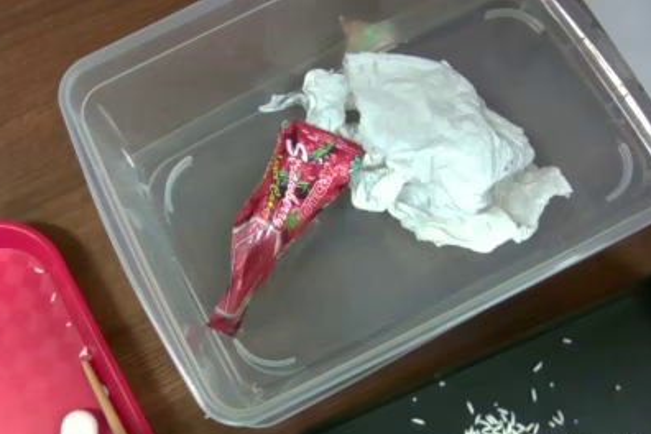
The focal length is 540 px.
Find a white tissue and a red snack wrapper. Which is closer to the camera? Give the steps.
White tissue: at (447, 173), depth ≈ 27.5 cm
Red snack wrapper: at (316, 156), depth ≈ 31.6 cm
Depths: 27.5 < 31.6
Closer to the camera: white tissue
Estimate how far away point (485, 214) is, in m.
0.306
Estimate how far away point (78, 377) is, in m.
0.321
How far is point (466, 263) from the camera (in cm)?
32.5
